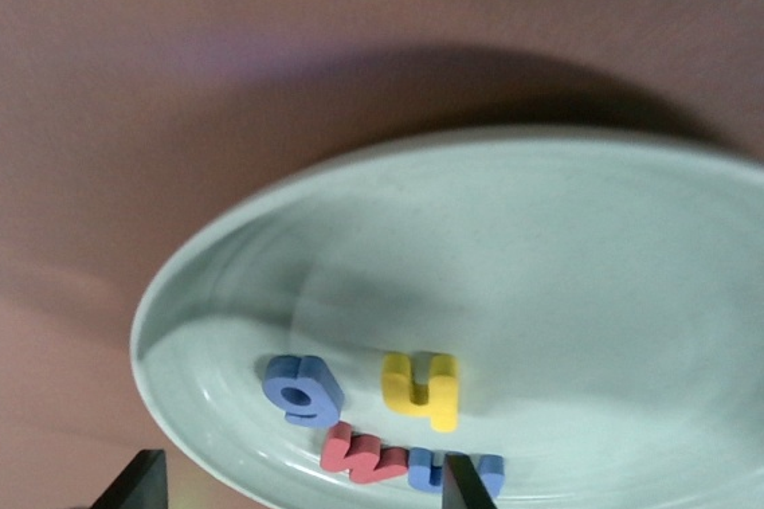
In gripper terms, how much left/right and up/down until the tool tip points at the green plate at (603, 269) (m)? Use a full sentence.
Lining the jaws up with the green plate at (603, 269) requires a translation of 0.074 m to the right and 0.070 m up.
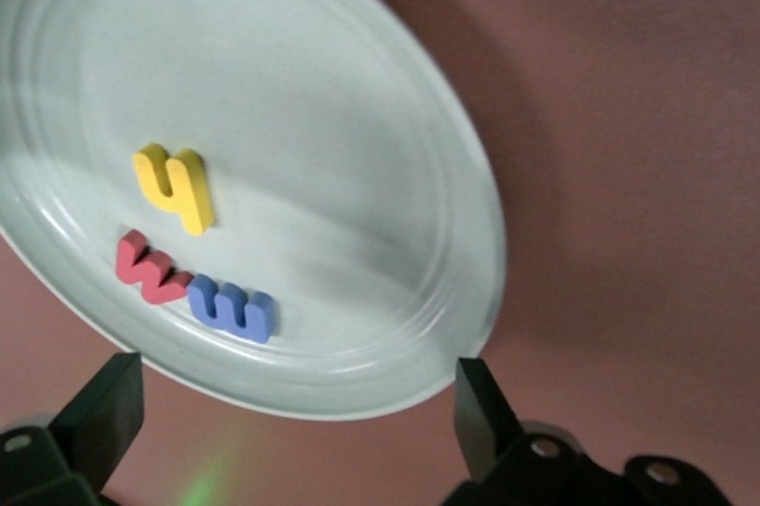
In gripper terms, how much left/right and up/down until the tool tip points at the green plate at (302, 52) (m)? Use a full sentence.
Lining the jaws up with the green plate at (302, 52) requires a translation of 0.002 m to the right and 0.099 m up.
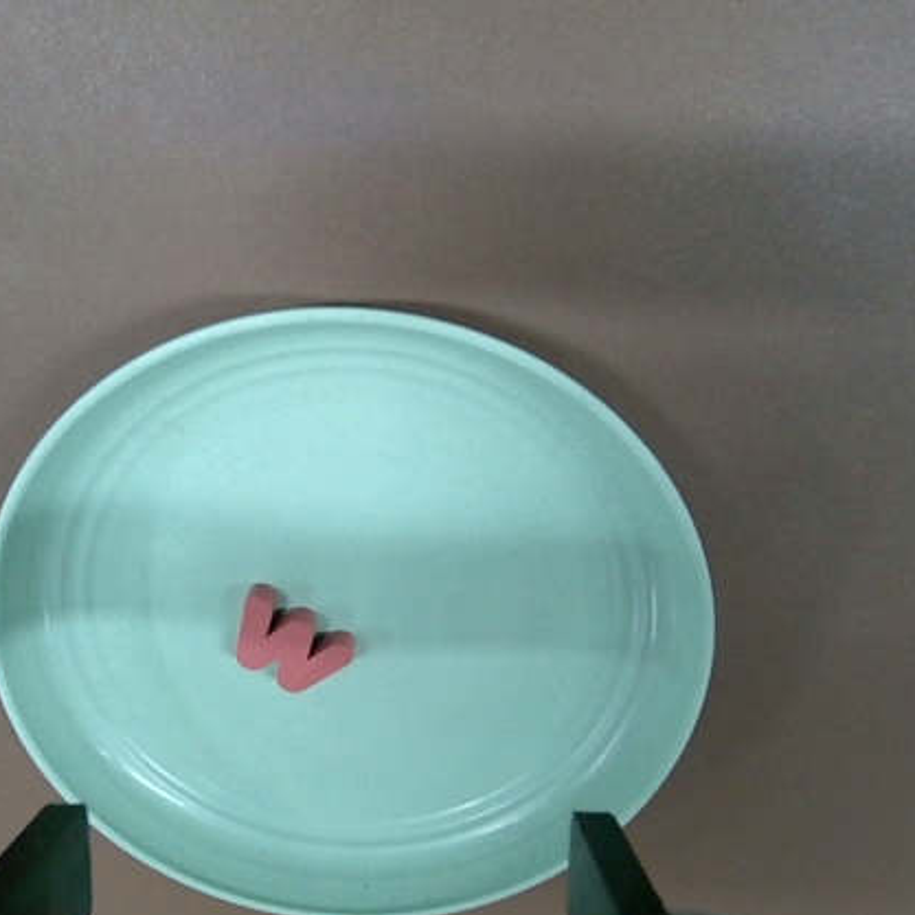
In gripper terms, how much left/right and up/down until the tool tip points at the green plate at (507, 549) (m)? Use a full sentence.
Lining the jaws up with the green plate at (507, 549) requires a translation of 0.045 m to the right and 0.051 m up.
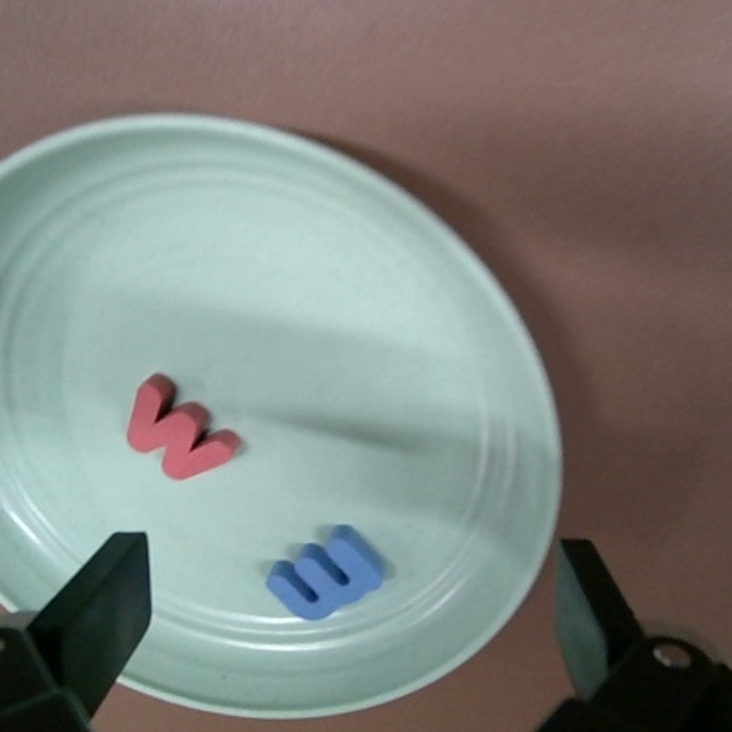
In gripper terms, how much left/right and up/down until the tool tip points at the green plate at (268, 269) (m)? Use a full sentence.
Lining the jaws up with the green plate at (268, 269) requires a translation of 0.027 m to the left and 0.071 m up.
